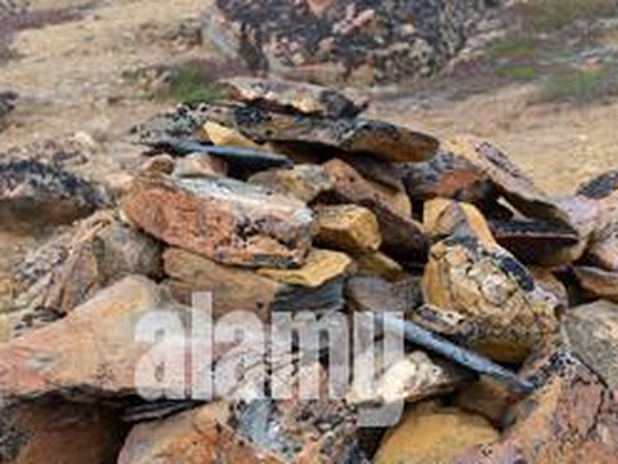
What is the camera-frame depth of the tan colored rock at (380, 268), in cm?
777.0
